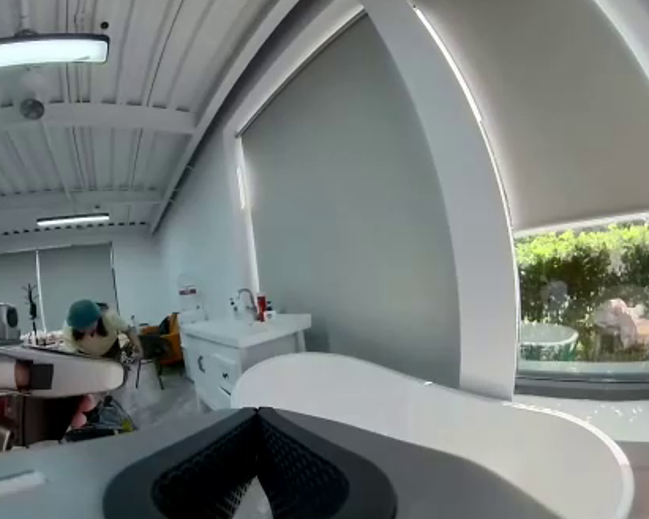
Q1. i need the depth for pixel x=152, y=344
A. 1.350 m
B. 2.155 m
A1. B

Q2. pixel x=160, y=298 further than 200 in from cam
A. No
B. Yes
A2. A

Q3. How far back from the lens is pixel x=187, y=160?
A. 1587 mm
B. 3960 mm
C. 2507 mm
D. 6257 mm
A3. C

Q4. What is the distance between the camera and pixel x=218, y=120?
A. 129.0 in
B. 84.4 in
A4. B

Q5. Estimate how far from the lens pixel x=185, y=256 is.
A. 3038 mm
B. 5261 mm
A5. A

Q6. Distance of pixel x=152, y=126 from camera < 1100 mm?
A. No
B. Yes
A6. A

